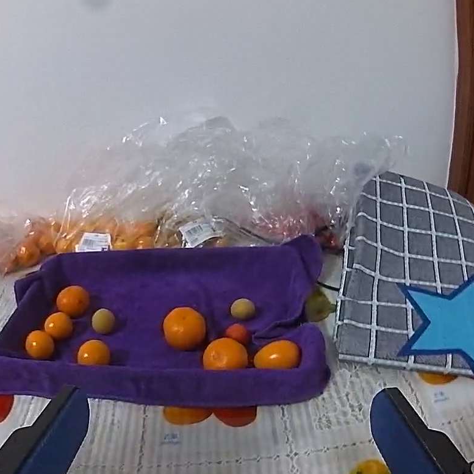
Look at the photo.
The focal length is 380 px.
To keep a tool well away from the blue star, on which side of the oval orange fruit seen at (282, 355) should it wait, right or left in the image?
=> left
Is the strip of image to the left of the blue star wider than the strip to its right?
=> yes
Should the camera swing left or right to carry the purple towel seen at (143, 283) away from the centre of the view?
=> right
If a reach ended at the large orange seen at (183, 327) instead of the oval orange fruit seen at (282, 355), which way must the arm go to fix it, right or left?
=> right
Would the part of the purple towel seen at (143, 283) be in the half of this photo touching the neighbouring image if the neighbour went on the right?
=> no
